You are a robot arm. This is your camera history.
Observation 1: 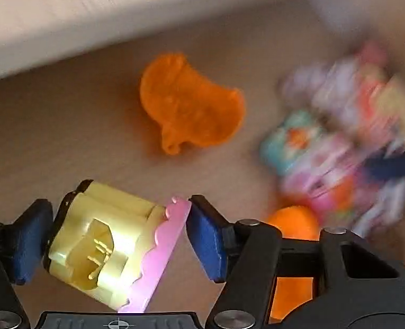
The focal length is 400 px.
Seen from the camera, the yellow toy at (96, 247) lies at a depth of 119 millimetres.
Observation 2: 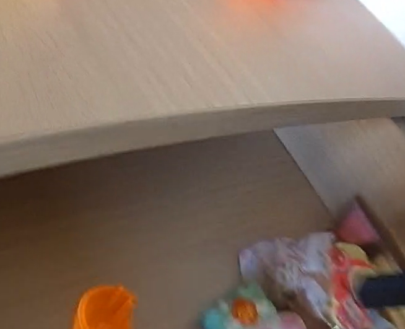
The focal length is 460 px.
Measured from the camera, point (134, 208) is 284 millimetres away.
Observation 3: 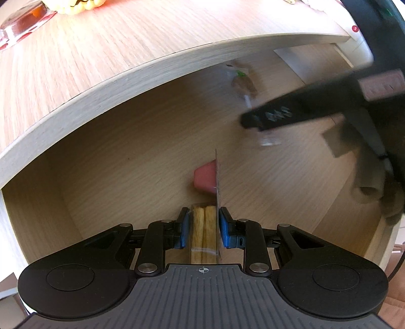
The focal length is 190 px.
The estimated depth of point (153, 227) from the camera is 93 millimetres.
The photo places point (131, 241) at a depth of 88 millimetres.
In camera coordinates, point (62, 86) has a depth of 77 millimetres.
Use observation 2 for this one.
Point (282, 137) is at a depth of 382 millimetres.
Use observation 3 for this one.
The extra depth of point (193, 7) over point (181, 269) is 64 millimetres.
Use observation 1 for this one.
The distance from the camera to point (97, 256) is 119 millimetres.
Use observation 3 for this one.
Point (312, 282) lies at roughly 45 millimetres from the camera.
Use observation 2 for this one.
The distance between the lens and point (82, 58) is 160 millimetres.
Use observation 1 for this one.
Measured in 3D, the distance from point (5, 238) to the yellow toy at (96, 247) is 33 millimetres.
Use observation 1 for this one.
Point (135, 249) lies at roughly 119 millimetres from the camera.
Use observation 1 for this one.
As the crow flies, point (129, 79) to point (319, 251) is 175 millimetres.
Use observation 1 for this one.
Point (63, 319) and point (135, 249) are 58 millimetres apart.
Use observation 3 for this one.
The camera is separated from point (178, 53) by 100 millimetres.
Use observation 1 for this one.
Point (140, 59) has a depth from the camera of 242 millimetres.
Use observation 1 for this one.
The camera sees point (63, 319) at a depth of 62 millimetres.
